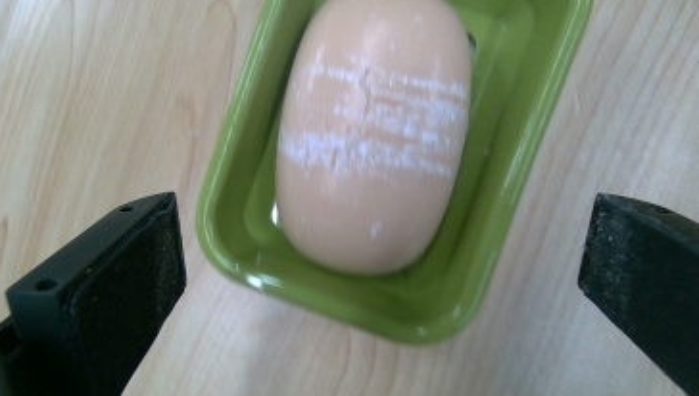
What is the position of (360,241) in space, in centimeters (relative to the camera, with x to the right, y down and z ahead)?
(0.3, 1.3, 12.7)

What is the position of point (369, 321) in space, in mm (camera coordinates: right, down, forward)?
(6, 37, 126)

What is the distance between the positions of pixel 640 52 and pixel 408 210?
4.21 inches

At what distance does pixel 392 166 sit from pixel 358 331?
2.91 inches

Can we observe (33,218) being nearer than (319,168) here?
No

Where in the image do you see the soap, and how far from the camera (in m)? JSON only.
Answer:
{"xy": [373, 135], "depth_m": 0.122}

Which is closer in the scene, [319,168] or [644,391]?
[319,168]

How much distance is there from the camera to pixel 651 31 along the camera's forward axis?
15.1 centimetres

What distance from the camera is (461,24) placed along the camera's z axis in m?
0.130

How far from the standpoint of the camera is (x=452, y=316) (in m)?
0.124

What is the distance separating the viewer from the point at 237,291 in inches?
6.52

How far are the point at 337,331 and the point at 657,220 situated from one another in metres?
0.115

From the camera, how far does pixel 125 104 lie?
0.168m

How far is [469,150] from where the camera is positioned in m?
0.145

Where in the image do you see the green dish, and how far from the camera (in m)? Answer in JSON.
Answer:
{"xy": [239, 210], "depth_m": 0.142}

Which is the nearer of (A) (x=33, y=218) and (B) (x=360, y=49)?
(B) (x=360, y=49)

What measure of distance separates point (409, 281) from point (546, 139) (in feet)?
0.239

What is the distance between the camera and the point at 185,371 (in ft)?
0.552

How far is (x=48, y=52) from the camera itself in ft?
0.555
